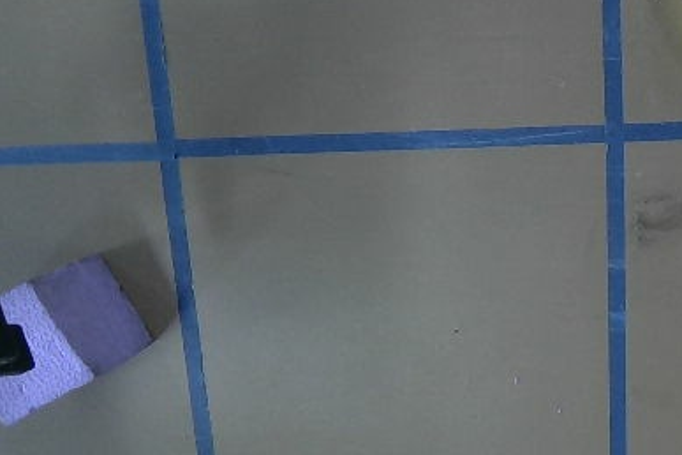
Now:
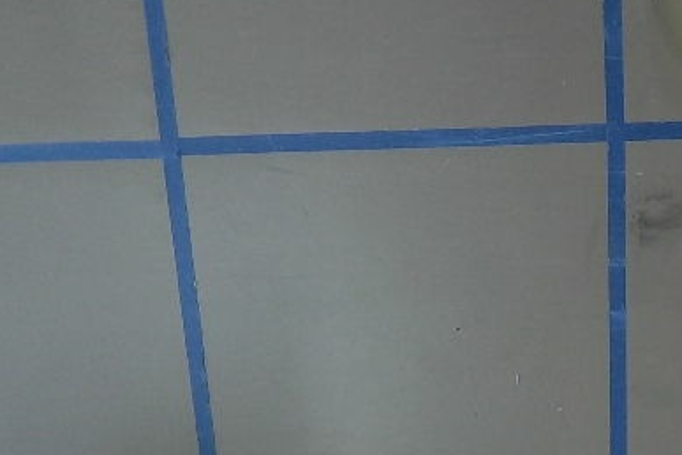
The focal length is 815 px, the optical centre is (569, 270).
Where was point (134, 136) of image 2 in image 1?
[131, 138]
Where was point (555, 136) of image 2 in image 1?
[554, 137]
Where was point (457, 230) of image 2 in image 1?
[455, 231]
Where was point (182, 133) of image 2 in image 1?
[179, 135]
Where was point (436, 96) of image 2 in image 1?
[434, 97]
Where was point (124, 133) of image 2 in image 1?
[120, 135]
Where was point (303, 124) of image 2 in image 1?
[301, 126]
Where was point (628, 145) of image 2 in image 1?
[627, 146]
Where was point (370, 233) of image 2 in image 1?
[369, 235]
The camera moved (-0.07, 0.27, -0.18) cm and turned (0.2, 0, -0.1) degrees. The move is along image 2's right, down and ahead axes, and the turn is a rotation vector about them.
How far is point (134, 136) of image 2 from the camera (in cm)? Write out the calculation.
Same point in image 1: (131, 138)
Lens distortion: small
Corrected for the turn = (131, 138) rotated by (-0.2, 0, 0.1) degrees = (131, 140)
Disparity in y = 140 − 136 = 4 px, too small to triangulate
Estimated depth ≈ 44.6 cm
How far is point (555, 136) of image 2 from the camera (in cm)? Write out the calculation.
Same point in image 1: (554, 137)
Lens distortion: small
Corrected for the turn = (554, 137) rotated by (-0.2, 0, 0.1) degrees = (554, 140)
Disparity in y = 140 − 136 = 4 px, too small to triangulate
Estimated depth ≈ 45.0 cm
